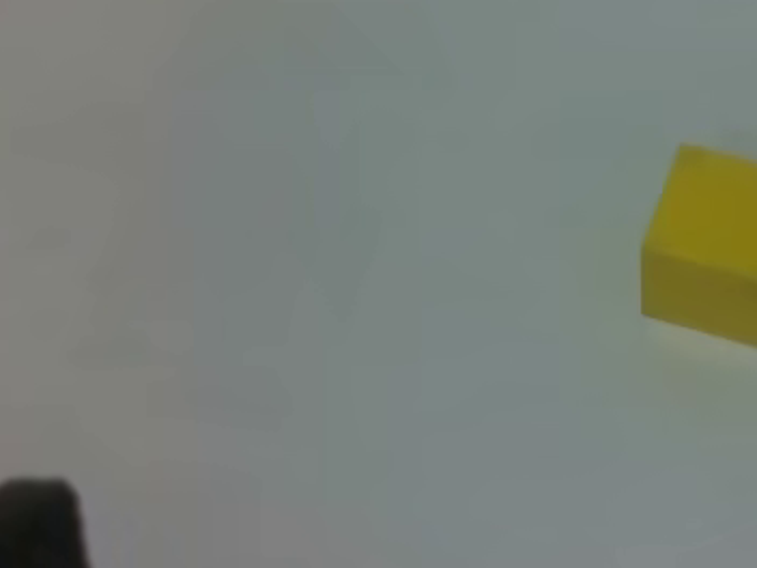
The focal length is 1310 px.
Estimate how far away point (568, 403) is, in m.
0.380
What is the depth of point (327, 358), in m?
0.391
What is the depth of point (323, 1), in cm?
48.7
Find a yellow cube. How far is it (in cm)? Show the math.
Position in the image: (723, 244)
Edge pixels: (697, 331), (739, 155)
Apparent span = √((739 - 697)² + (331 - 155)²) = 181 px
Actual span ≈ 5.4 cm
Distance = focal length × actual span / apparent span = 1310 × 5.4 / 181 = 39.1 cm
